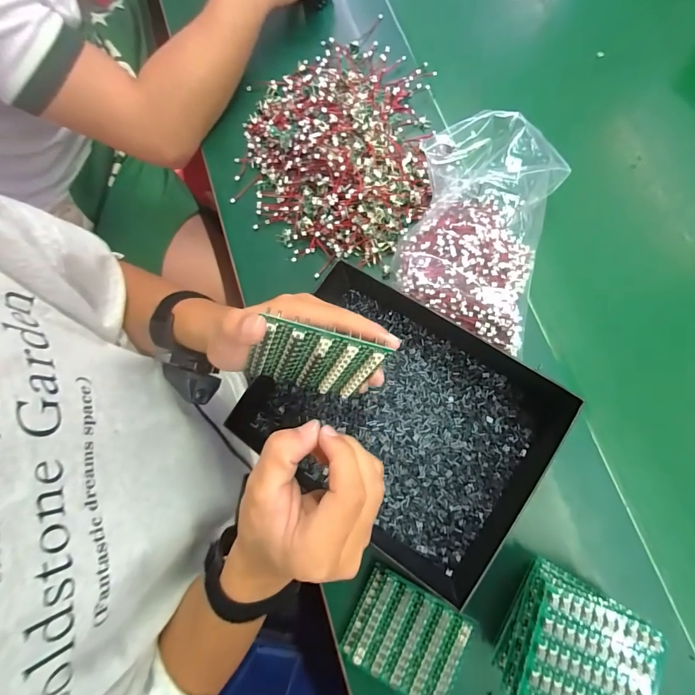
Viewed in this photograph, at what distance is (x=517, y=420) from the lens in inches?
13.42

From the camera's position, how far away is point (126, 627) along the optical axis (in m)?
0.27

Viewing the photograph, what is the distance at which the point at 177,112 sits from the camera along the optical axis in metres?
0.45

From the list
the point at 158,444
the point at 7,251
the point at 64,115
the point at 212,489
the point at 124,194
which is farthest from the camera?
the point at 124,194

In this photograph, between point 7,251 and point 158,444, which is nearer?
point 7,251

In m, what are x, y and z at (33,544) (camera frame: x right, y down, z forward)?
(-0.172, 0.108, 0.208)

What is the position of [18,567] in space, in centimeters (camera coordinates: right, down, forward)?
(-17.2, 11.5, 19.9)

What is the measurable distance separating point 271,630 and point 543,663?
2.160 ft

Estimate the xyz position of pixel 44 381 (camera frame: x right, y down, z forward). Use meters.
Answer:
(-0.189, 0.021, 0.237)

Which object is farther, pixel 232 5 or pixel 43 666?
pixel 232 5

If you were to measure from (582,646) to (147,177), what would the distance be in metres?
0.84

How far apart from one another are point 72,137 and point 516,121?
642 mm

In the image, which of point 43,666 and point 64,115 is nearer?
point 43,666

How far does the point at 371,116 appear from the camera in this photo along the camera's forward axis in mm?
393

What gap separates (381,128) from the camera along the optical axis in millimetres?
401

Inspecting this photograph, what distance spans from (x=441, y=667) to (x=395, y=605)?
0.06 meters

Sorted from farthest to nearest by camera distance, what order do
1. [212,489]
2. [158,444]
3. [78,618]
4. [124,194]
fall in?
[124,194], [212,489], [158,444], [78,618]

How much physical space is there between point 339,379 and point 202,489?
19.0 cm

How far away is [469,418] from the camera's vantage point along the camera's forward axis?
0.34m

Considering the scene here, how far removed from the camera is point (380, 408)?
337mm

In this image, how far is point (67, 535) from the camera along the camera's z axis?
0.23 metres

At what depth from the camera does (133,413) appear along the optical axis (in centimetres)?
30.5

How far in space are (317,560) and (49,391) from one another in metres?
0.19
